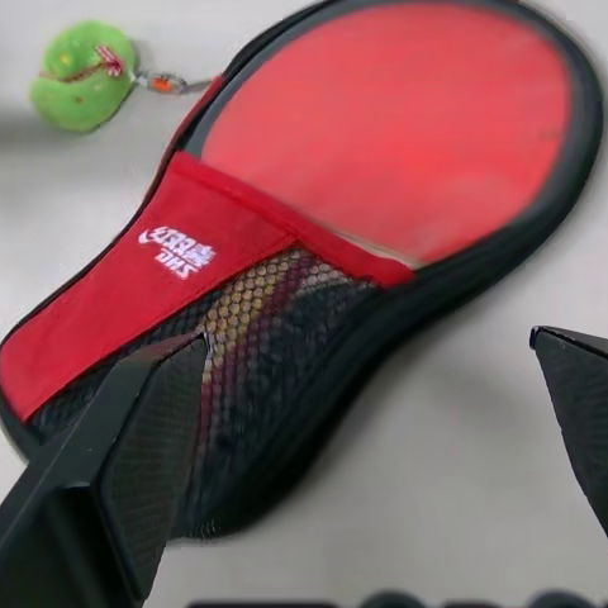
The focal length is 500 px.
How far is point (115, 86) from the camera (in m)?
0.27
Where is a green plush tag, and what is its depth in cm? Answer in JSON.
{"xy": [76, 95], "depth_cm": 26.7}
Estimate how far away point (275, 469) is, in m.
0.15
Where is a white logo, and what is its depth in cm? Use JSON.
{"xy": [184, 256], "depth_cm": 18.7}
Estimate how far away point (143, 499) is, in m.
0.07
